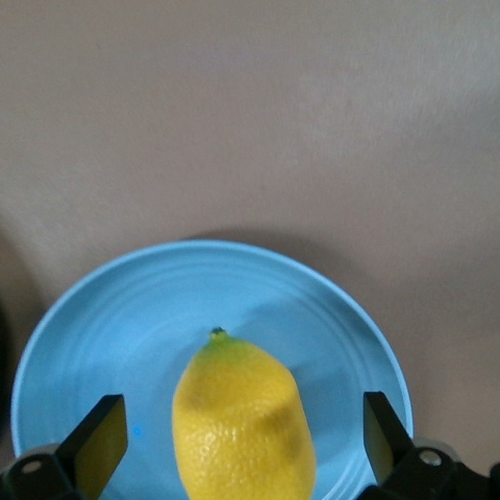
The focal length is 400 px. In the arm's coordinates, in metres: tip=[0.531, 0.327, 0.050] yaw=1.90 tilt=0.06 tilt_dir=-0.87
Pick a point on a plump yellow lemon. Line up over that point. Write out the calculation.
Plump yellow lemon: pixel (241, 431)
Where the gripper would land: (245, 398)
Offset right in the image ≈ -0.002 m
Offset up in the image ≈ -0.008 m
Image right, in the arm's axes = (cos(yaw), sin(yaw)) = (cos(1.90), sin(1.90)) = (-0.323, 0.946)
Image up, in the arm's axes = (-sin(yaw), cos(yaw)) = (-0.946, -0.323)
Move = offset right · image right + offset up · image up = -0.002 · (-0.323, 0.946) + (-0.008) · (-0.946, -0.323) = (0.008, 0.001) m
Goal = tip + move = (0.531, 0.327) + (0.008, 0.001) = (0.539, 0.328) m
Distance to move = √(0.008² + 0.001²) = 0.008 m
Already lined up (within 0.02 m)? 0.008 < 0.02, so yes
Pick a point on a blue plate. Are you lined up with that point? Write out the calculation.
Blue plate: pixel (125, 332)
Where the gripper would land: (245, 398)
Offset right in the image ≈ -0.065 m
Offset up in the image ≈ 0.014 m
Image right, in the arm's axes = (cos(yaw), sin(yaw)) = (cos(1.90), sin(1.90)) = (-0.323, 0.946)
Image up, in the arm's axes = (-sin(yaw), cos(yaw)) = (-0.946, -0.323)
Move = offset right · image right + offset up · image up = -0.065 · (-0.323, 0.946) + 0.014 · (-0.946, -0.323) = (0.008, -0.066) m
Goal = tip + move = (0.531, 0.327) + (0.008, -0.066) = (0.539, 0.261) m
Distance to move = √(0.008² + (-0.066)²) = 0.066 m
Lined up (within 0.02 m)? 0.066 ≥ 0.02, so no
